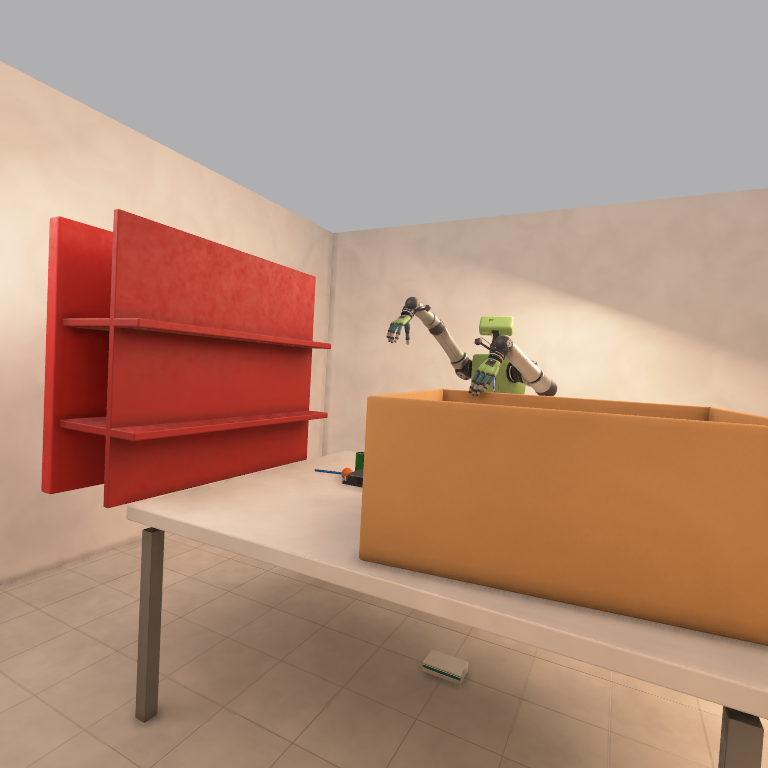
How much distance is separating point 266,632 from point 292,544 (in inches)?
43.69

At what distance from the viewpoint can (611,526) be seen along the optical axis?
0.967 m

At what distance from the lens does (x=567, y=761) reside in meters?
1.465

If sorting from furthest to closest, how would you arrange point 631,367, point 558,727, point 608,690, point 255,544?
point 631,367, point 608,690, point 558,727, point 255,544

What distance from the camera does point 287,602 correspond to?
7.701 feet

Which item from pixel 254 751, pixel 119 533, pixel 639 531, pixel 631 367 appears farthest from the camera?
pixel 631 367

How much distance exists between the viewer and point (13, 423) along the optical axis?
2.371 meters

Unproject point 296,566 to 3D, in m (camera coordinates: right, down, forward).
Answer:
(-0.226, 0.471, 1.188)

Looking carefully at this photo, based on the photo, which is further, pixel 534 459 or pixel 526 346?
pixel 526 346

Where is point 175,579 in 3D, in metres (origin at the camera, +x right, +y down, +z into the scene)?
(-1.144, 1.072, 2.526)

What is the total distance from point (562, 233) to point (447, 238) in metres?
0.994

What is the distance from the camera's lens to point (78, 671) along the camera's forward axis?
1.755 meters

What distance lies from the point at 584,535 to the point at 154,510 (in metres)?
1.256

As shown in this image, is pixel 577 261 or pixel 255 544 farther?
pixel 577 261

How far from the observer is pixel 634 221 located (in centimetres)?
353.4

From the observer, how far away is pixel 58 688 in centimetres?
166.1

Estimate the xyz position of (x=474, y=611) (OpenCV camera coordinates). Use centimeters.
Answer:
(19.1, 48.1, 97.3)

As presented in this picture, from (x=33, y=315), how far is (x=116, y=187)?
0.920 metres

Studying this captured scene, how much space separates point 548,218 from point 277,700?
3.748 metres

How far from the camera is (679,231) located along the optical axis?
3400 millimetres

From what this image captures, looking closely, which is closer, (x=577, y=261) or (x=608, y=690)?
(x=608, y=690)

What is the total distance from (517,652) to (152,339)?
1.972 m

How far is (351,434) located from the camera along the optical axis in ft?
15.431
